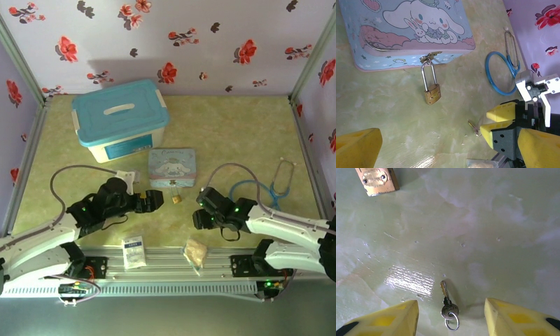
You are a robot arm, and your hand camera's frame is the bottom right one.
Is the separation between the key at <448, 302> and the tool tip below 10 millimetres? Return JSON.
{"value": false}
